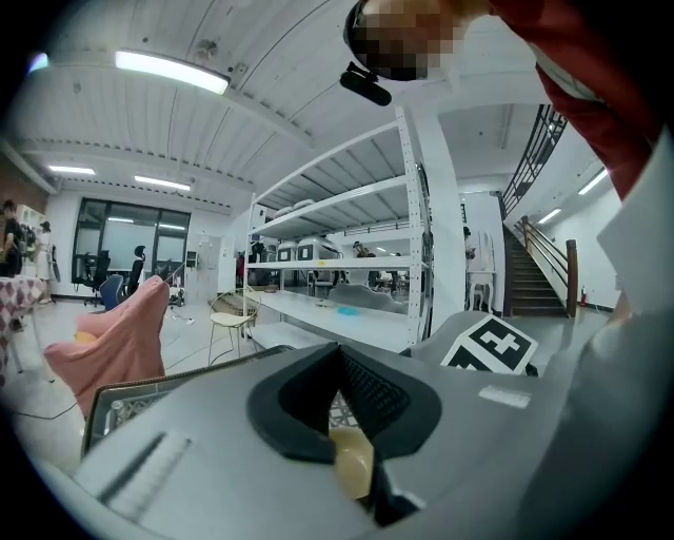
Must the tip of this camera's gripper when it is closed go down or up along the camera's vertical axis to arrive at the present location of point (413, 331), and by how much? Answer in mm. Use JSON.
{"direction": "down", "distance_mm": 307}

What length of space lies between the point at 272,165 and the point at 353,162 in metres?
2.01

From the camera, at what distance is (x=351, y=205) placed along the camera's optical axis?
4.241 feet

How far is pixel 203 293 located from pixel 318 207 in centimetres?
408.6

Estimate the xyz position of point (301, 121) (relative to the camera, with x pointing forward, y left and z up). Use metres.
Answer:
(1.662, 0.384, 1.825)

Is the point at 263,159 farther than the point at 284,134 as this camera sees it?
Yes

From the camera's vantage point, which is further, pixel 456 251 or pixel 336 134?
pixel 336 134

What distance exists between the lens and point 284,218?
62.34 inches

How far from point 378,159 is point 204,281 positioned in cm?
461.8

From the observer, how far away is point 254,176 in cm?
285.9

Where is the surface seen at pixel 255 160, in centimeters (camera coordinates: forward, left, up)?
(238.5, 133.8, 178.3)

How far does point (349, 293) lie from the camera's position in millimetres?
1831

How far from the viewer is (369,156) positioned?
1.18 m

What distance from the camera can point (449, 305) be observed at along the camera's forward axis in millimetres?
998

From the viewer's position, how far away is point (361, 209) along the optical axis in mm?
1366

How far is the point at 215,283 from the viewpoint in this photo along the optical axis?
12.349ft

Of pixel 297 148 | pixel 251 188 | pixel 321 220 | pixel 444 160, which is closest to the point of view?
pixel 444 160

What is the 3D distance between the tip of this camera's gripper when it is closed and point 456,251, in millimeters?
1257

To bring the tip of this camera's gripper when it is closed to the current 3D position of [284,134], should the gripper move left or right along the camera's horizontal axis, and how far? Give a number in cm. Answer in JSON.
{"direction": "left", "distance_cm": 60.3}

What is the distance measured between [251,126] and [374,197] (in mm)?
2011

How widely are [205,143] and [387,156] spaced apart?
2652 mm

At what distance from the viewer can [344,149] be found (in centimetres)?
109.6

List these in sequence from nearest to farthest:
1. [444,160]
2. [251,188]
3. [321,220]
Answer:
[444,160]
[321,220]
[251,188]

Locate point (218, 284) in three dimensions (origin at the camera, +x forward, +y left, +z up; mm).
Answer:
(3830, 3095, -620)

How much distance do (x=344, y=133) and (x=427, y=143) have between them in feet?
4.43

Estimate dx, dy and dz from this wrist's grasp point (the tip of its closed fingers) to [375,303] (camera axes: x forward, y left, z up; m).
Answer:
(1.639, -0.495, -0.419)

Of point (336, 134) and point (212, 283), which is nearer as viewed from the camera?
point (336, 134)
